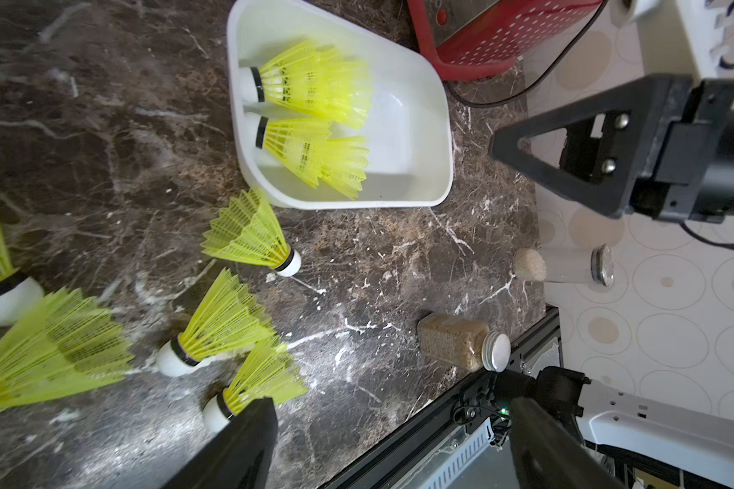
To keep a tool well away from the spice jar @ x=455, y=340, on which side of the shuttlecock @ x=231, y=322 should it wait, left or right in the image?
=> left
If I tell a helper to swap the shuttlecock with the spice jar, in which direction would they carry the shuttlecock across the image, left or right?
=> right
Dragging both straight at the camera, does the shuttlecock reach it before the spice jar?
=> yes
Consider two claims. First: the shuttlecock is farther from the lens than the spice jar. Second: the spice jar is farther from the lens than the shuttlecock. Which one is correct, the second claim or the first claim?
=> the second claim
